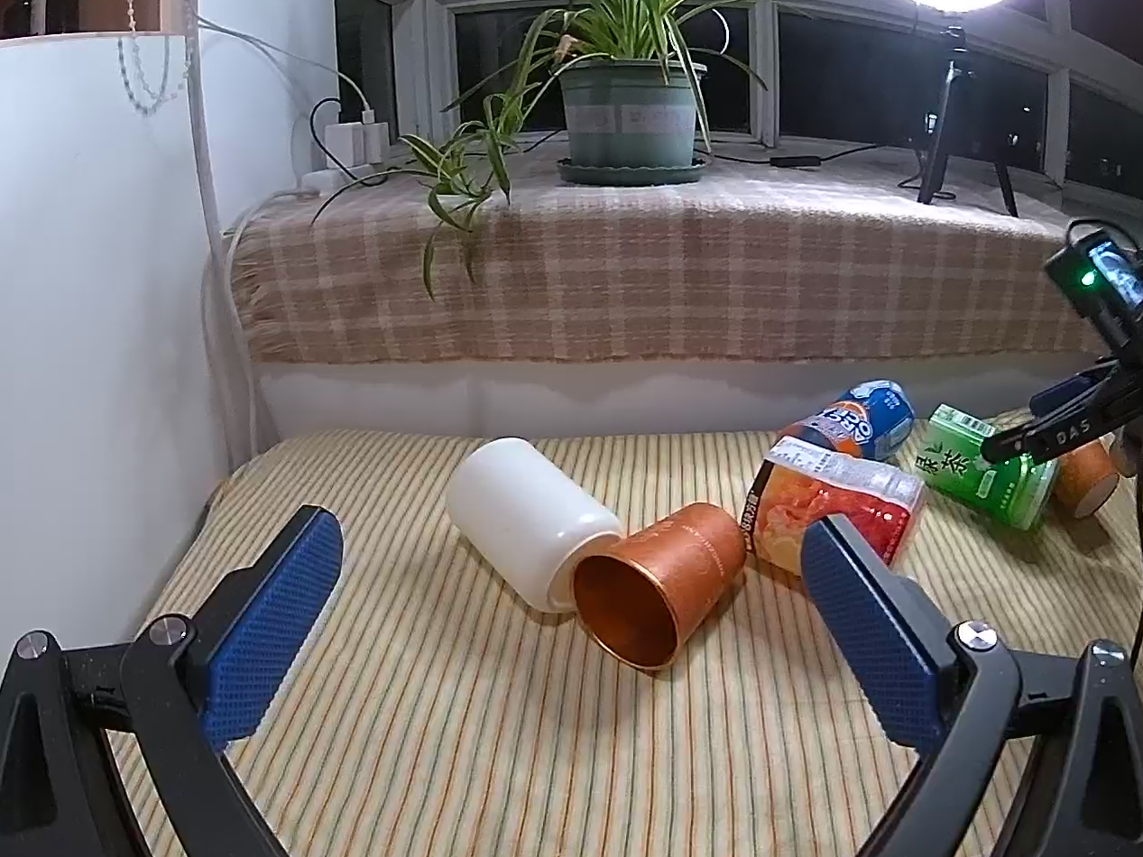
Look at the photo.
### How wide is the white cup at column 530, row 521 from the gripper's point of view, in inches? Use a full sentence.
The physical width of the white cup at column 530, row 521 comes out to 2.6 in.

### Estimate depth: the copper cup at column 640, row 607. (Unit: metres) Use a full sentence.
Measured from the camera, the copper cup at column 640, row 607 is 0.289 m away.

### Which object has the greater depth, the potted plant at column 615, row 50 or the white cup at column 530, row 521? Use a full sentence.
Ranking the potted plant at column 615, row 50 and the white cup at column 530, row 521 by depth, the farther comes out as the potted plant.

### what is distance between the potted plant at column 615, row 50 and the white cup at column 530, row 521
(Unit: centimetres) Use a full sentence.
The potted plant at column 615, row 50 and the white cup at column 530, row 521 sit about 39.7 cm from each other.

